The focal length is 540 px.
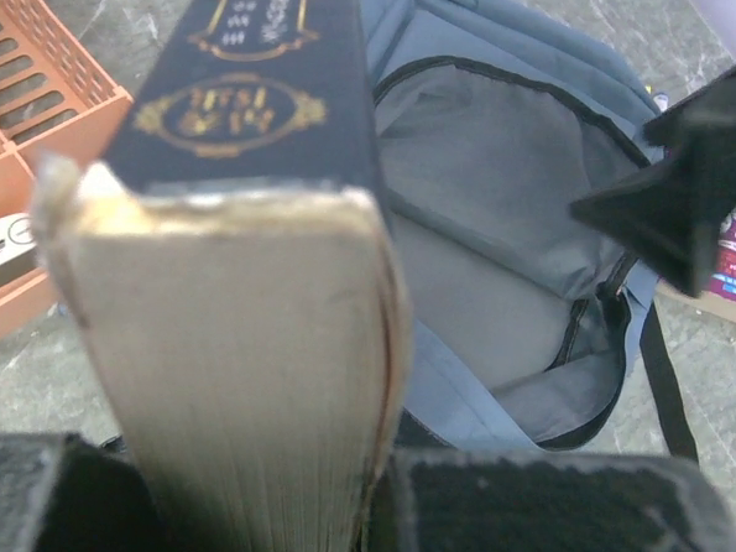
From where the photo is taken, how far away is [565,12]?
25.44 inches

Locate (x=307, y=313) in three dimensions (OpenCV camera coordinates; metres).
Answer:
(-0.005, 0.003, 0.047)

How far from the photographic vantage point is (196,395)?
49 millimetres

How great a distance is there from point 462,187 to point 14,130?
371mm

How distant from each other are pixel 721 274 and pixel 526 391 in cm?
24.6

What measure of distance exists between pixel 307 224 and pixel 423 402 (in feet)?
1.032

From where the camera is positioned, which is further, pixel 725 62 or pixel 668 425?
pixel 725 62

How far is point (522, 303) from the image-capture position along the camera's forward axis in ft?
1.464

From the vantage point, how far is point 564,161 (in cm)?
45.7

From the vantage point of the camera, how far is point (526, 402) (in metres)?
0.388

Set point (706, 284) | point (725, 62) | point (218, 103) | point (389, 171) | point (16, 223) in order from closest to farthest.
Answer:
point (218, 103), point (706, 284), point (16, 223), point (389, 171), point (725, 62)

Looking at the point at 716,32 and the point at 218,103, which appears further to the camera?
the point at 716,32

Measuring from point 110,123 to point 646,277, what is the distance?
0.451m

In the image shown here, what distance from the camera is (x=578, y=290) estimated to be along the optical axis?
44.3 cm

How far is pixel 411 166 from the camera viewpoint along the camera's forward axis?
44.7 cm

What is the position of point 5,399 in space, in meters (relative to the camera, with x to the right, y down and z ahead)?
(-0.246, 0.084, 0.340)

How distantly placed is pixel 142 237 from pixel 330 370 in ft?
0.066

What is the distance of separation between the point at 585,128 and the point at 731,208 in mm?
275

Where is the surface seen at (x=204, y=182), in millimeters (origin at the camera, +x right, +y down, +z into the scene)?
(-15, -9, 48)

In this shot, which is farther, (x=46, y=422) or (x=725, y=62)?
(x=725, y=62)

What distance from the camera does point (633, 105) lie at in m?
0.512

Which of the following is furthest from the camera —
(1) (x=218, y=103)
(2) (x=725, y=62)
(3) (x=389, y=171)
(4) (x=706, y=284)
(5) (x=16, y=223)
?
(2) (x=725, y=62)

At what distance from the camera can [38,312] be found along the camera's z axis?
1.194 feet
